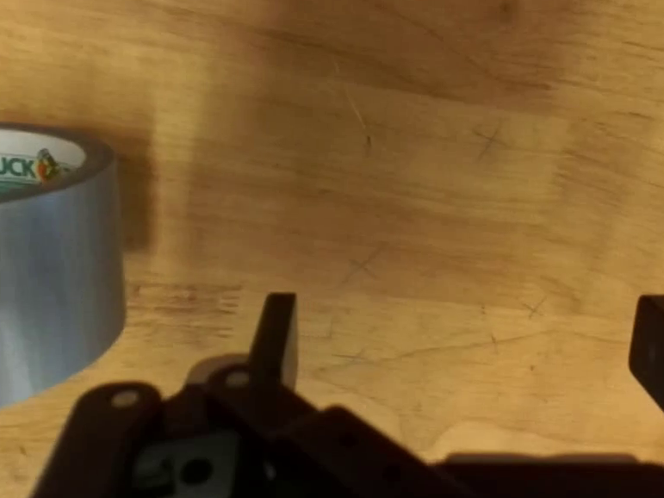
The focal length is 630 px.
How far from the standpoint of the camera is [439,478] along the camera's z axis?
8.3cm

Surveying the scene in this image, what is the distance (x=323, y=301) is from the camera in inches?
9.36

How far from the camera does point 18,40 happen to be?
189 mm

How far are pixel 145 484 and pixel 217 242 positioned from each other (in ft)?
0.399

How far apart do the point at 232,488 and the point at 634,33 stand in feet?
0.643

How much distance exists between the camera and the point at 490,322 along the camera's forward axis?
0.252 metres

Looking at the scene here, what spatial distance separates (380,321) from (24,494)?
155mm

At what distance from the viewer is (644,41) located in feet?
0.707

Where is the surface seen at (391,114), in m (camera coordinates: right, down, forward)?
(0.020, -0.046, 0.213)

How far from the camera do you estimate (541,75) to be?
0.215 meters

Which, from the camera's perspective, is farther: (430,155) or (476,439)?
(476,439)

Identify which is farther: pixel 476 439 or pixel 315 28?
pixel 476 439

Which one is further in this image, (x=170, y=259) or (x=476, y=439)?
(x=476, y=439)

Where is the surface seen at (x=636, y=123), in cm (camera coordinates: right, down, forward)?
(11.1, -4.6, 22.7)

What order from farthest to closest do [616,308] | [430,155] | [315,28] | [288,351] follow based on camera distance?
[616,308]
[430,155]
[315,28]
[288,351]

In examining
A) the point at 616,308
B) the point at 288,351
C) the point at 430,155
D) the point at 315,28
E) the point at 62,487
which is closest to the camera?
the point at 62,487

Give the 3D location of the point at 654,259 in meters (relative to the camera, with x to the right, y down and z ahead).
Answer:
(0.130, 0.004, 0.251)

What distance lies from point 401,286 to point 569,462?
0.145 metres

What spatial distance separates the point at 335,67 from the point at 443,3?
1.60 inches

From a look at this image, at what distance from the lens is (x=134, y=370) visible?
238mm

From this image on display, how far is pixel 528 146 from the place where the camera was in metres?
0.225

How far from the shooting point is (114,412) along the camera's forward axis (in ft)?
0.345

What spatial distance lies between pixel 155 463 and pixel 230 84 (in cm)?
12.9
